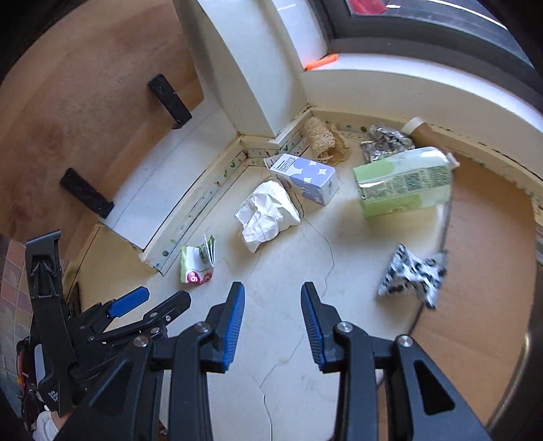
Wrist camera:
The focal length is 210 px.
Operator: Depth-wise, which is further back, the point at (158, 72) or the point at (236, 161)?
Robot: the point at (236, 161)
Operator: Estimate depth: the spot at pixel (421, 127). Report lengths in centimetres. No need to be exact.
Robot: approximately 18 centimetres
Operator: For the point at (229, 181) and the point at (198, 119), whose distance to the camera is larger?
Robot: the point at (229, 181)
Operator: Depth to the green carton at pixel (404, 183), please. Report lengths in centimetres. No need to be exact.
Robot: approximately 17 centimetres
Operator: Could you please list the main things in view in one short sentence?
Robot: In view are a lavender box, a green carton, several crumpled pieces of material in white, brown and silver, a shiny dark and silver crumpled item, and black gripper parts.
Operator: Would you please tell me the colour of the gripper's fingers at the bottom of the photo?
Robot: The gripper's fingers are black.
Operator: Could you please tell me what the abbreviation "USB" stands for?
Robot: Universal Serial Bus
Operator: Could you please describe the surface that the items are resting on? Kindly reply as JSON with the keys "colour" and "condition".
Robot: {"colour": "pale, off-white", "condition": "smooth with thin cracks or lines"}
